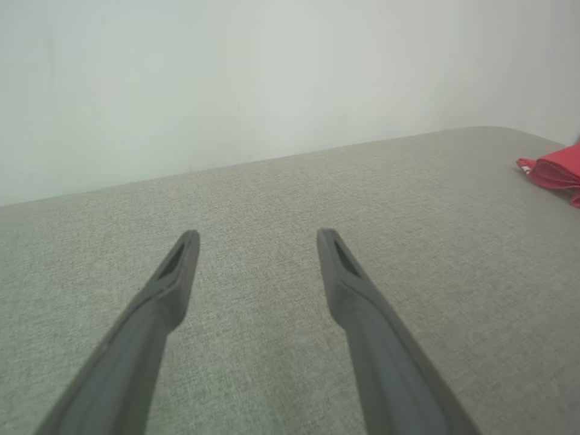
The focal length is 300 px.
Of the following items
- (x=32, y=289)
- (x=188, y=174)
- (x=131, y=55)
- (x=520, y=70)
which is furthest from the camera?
(x=520, y=70)

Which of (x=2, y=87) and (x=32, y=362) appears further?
(x=2, y=87)

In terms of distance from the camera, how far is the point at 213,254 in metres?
0.20

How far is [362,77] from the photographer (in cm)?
57.6

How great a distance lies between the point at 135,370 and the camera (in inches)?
2.30

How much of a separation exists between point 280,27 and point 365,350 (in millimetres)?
504

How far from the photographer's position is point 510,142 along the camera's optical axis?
1.577 feet

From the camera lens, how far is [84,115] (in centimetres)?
37.9

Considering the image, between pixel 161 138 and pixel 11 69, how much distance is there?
0.20 m

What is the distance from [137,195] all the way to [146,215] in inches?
1.72

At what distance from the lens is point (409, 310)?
0.583 feet

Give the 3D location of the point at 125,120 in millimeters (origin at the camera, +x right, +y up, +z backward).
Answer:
(-240, 143, -410)

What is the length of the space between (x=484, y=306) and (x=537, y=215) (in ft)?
0.50

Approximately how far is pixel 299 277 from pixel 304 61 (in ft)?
1.43

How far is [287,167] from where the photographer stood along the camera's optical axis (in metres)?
0.34

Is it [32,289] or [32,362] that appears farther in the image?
[32,289]

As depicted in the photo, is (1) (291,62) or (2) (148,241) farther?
(1) (291,62)

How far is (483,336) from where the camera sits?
6.70 inches

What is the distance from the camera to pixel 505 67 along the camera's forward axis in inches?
29.83

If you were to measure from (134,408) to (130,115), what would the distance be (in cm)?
44.9

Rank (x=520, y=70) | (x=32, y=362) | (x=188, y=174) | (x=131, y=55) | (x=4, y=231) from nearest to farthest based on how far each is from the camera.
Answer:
(x=32, y=362)
(x=4, y=231)
(x=188, y=174)
(x=131, y=55)
(x=520, y=70)

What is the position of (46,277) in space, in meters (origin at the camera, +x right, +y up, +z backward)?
(-0.155, -0.038, -0.167)

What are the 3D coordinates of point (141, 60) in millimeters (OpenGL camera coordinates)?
(-202, 216, -384)
